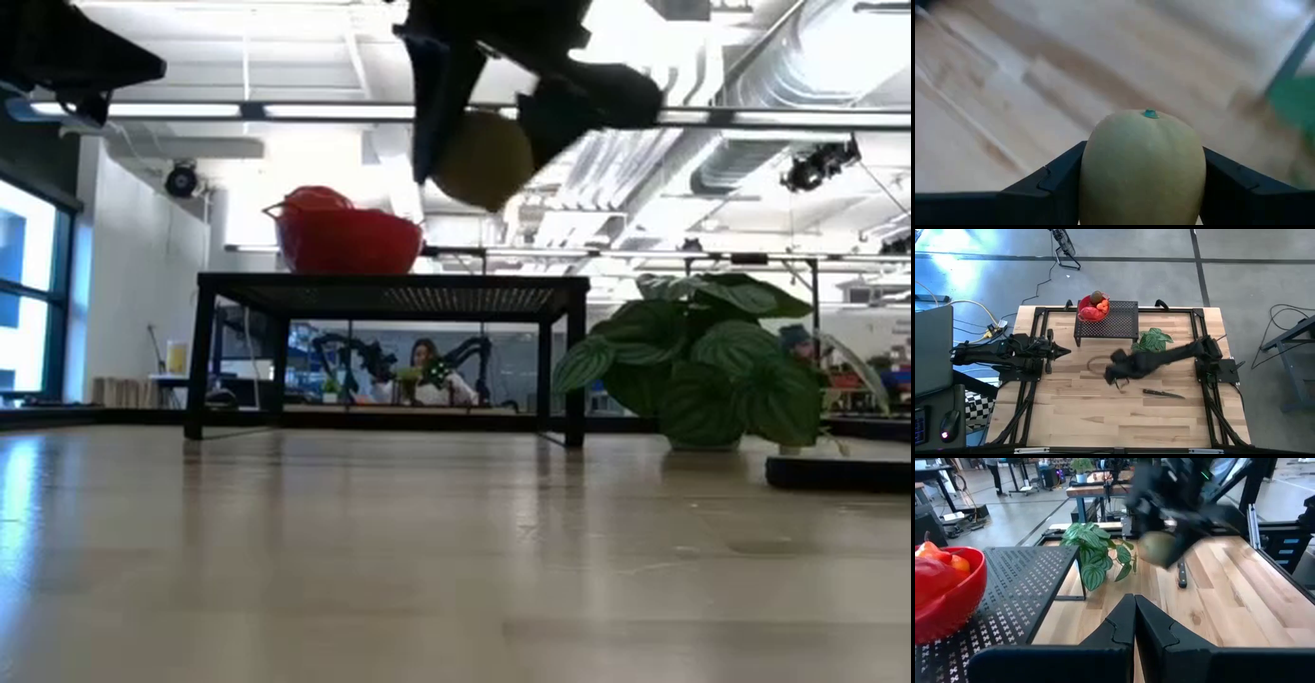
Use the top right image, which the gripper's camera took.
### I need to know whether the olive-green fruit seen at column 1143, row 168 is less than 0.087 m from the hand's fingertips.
yes

